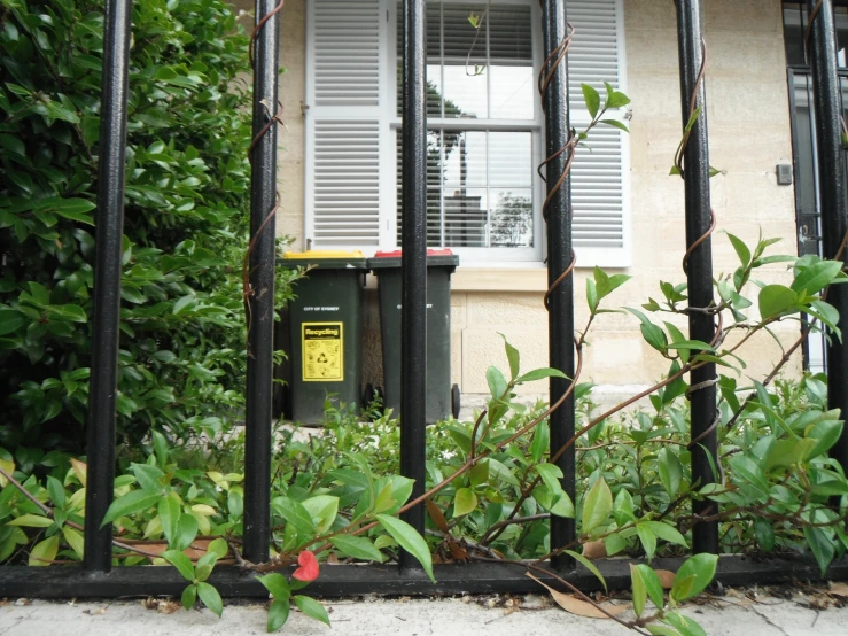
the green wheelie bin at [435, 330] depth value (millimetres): 4821
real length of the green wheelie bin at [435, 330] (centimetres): 106
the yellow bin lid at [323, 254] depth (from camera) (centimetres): 484
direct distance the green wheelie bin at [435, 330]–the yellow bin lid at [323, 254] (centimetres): 84
